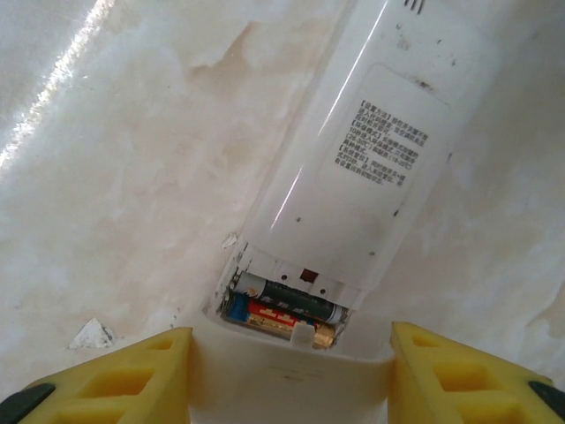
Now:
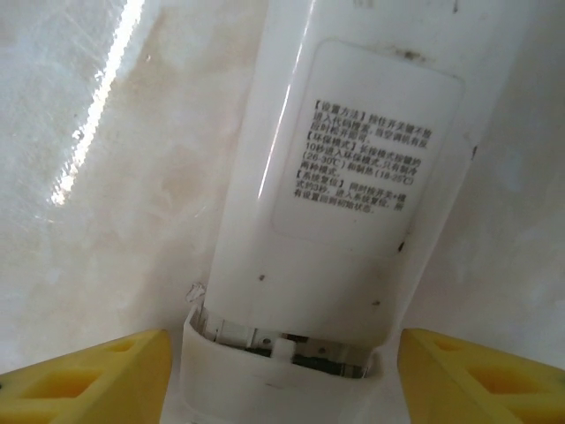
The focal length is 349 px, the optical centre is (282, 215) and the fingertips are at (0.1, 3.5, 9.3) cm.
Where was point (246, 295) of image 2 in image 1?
[284, 232]
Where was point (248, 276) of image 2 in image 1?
[288, 217]
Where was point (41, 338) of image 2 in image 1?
[92, 268]
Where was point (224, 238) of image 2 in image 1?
[275, 188]
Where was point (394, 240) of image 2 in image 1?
[392, 207]
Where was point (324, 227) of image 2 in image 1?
[349, 189]
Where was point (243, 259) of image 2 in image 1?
[287, 204]
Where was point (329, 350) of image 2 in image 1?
[328, 291]
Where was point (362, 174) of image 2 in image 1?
[380, 156]
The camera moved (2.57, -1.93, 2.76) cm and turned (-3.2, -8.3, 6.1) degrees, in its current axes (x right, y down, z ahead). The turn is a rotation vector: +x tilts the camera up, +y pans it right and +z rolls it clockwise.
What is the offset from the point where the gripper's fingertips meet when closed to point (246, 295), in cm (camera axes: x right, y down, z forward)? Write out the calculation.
Same point in image 1: (284, 232)
Lens distortion: small
With the camera's turn undone = (284, 232) rotated by (3.2, 8.3, -6.1) degrees = (336, 210)
Shift in x = 336 - 246 = 90 px
Pixels from centre = 336 - 282 = 54 px
Depth = (focal length * move right - pixels from centre * move ahead) / shift = (349 * 2.57 - 54 * 2.76) / 90 = (896.93 - 149.04) / 90 = 747.89 / 90 = 8.3 cm
Right of the camera = (x - centre x) * depth / focal length = (246 - 282) * 8.3 / 349 = -0.9 cm
Down from the camera = (y - centre y) * depth / focal length = (295 - 215) * 8.3 / 349 = 1.9 cm
From the fingertips = (right, down, depth) - fingertips = (-0.9, 1.9, 8.3) - (0.1, 3.5, 9.3) = (-1.0, -1.6, -1.0) cm
If I closed now, would that point be between the fingertips? no
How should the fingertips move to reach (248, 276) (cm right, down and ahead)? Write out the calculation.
Same point in image 1: (288, 217)
Lens distortion: small
With the camera's turn undone = (288, 217) rotated by (3.2, 8.3, -6.1) degrees = (338, 194)
Shift in x = 338 - 248 = 90 px
Pixels from centre = 338 - 282 = 56 px
Depth = (focal length * move right - pixels from centre * move ahead) / shift = (349 * 2.57 - 56 * 2.76) / 90 = (896.93 - 154.56) / 90 = 742.37 / 90 = 8.2 cm
Right of the camera = (x - centre x) * depth / focal length = (248 - 282) * 8.2 / 349 = -0.8 cm
Down from the camera = (y - centre y) * depth / focal length = (276 - 215) * 8.2 / 349 = 1.4 cm
From the fingertips = (right, down, depth) - fingertips = (-0.8, 1.4, 8.2) - (0.1, 3.5, 9.3) = (-0.9, -2.1, -1.1) cm
If I closed now, would that point be between the fingertips? no
